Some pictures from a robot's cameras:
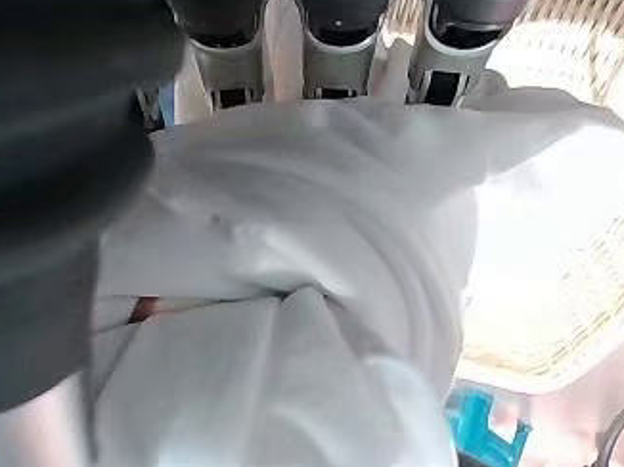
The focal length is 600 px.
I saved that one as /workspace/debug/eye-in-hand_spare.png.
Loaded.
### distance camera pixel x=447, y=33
13 cm

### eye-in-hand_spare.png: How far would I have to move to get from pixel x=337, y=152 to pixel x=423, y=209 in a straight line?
2 cm

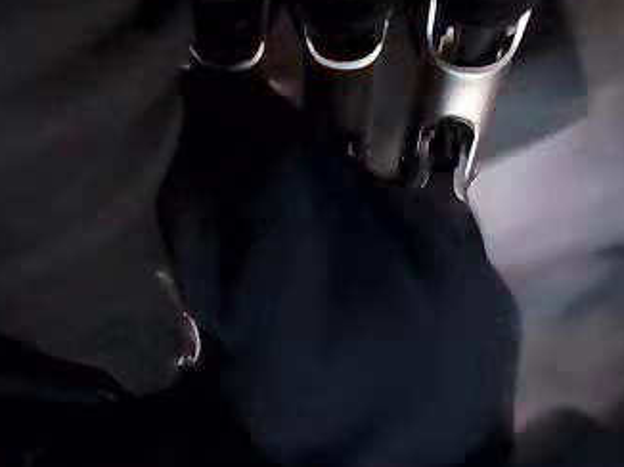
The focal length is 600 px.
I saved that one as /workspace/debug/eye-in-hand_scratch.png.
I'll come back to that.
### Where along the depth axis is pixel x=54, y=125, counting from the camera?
6 cm

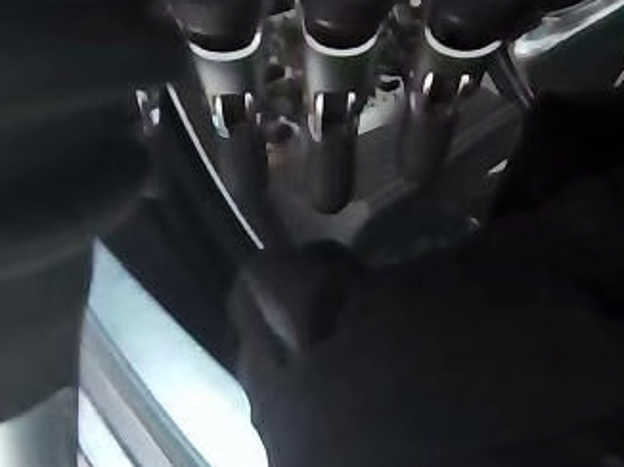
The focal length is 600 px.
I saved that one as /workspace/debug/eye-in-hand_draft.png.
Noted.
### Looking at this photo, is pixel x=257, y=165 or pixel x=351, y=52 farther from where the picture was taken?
pixel x=257, y=165

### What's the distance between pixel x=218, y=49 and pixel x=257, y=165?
4 cm

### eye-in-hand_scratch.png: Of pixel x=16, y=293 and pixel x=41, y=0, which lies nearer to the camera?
pixel x=41, y=0

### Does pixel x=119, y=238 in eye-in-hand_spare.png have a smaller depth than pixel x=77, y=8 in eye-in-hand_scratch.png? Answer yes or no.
no

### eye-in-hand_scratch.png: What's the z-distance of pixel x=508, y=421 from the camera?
12 cm

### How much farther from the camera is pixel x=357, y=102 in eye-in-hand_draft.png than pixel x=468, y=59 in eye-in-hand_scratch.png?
5 cm

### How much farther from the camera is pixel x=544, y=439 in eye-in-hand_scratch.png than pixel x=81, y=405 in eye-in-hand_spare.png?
3 cm

